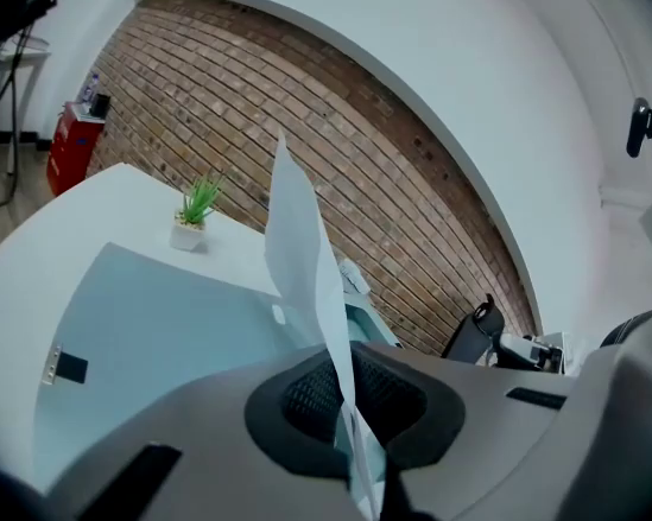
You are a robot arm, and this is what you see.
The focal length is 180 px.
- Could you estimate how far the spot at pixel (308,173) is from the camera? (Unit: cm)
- 63.1 centimeters or so.
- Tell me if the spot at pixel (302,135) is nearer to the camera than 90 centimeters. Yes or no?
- Yes
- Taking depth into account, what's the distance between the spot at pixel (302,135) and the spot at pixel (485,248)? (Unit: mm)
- Estimated: 1024 millimeters.
